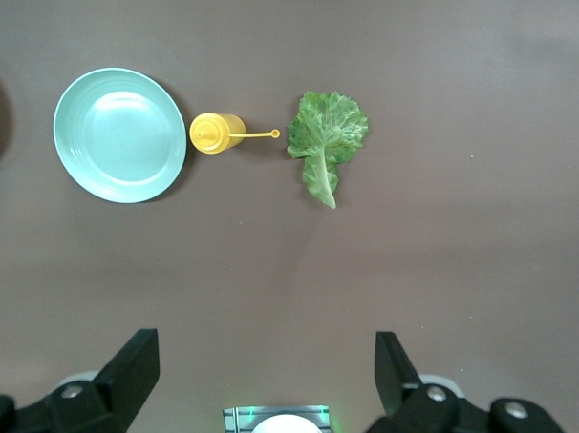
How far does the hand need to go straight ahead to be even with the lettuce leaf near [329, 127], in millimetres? About 404 millimetres
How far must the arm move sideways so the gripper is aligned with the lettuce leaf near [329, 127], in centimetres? 6.6 centimetres right
